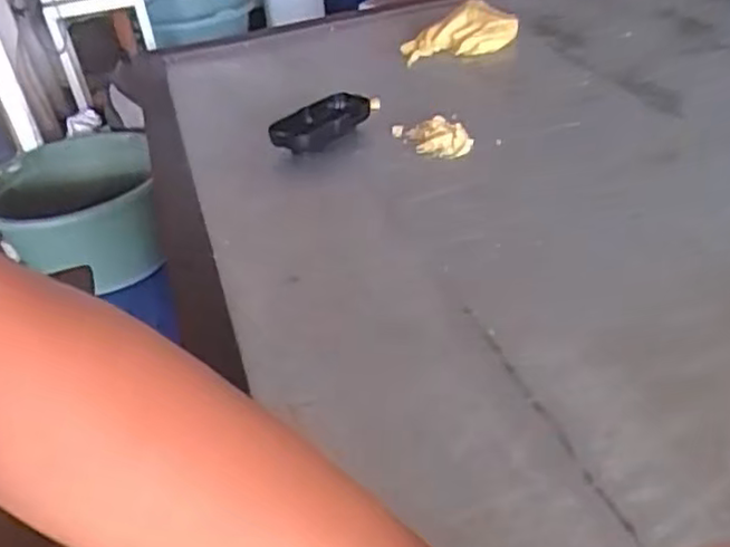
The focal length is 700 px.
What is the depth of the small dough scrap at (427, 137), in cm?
69.3
